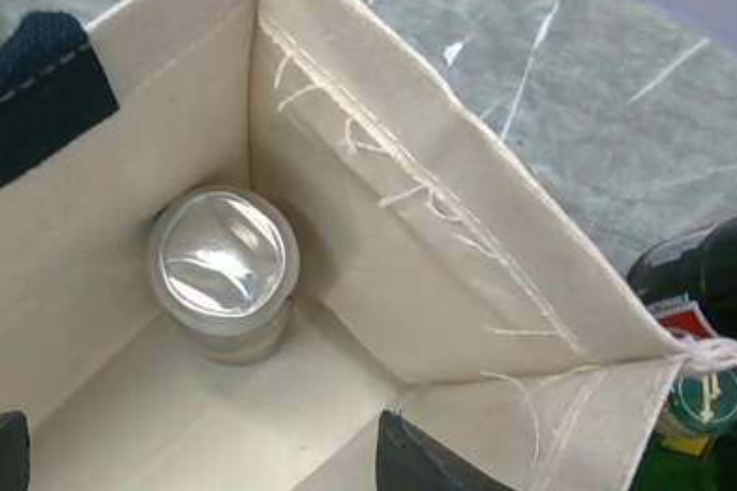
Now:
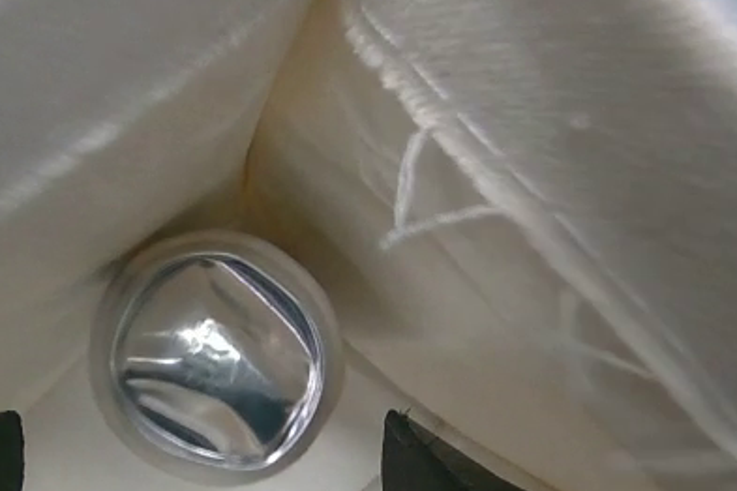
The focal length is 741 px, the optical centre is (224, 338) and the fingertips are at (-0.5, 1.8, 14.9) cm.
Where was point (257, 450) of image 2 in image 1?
[245, 304]
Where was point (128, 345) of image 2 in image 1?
[169, 246]
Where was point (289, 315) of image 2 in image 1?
[264, 228]
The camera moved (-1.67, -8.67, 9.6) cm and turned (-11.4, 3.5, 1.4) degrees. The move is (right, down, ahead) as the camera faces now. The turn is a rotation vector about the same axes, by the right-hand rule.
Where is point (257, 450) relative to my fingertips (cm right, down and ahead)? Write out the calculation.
Match in image 1: (245, 304)
Lens distortion: small
Without the rotation = (245, 304) rotated by (11.4, -3.5, -1.4) degrees = (197, 153)
Parallax in y = 153 - 450 = -297 px
Pixels from centre = 153 - 338 = -185 px
Depth = (focal length * move down - pixels from centre * move ahead) / parallax = (741 * (-8.67) - (-185) * 9.6) / (-297) = (-6424.47 - (-1776)) / (-297) = -4648.47 / (-297) = 15.7 cm
Right of the camera = (x - centre x) * depth / focal length = (257 - 224) * 15.7 / 741 = 0.7 cm
Down from the camera = (y - centre y) * depth / focal length = (450 - 338) * 15.7 / 741 = 2.4 cm
From the fingertips = (right, down, depth) - fingertips = (0.7, 2.4, 15.7) - (-0.5, 1.8, 14.9) = (1.2, 0.6, 0.8) cm
Between the fingers? yes
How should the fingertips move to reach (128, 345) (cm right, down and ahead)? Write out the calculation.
Match in image 1: (169, 246)
Lens distortion: small
Without the rotation = (169, 246) rotated by (11.4, -3.5, -1.4) degrees = (115, 91)
Parallax in y = 91 - 345 = -254 px
Pixels from centre = 91 - 338 = -247 px
Depth = (focal length * move down - pixels from centre * move ahead) / parallax = (741 * (-8.67) - (-247) * 9.6) / (-254) = (-6424.47 - (-2371.2)) / (-254) = -4053.27 / (-254) = 16.0 cm
Right of the camera = (x - centre x) * depth / focal length = (128 - 224) * 16.0 / 741 = -2.1 cm
Down from the camera = (y - centre y) * depth / focal length = (345 - 338) * 16.0 / 741 = 0.2 cm
From the fingertips = (right, down, depth) - fingertips = (-2.1, 0.2, 16.0) - (-0.5, 1.8, 14.9) = (-1.6, -1.6, 1.1) cm
Between the fingers? no
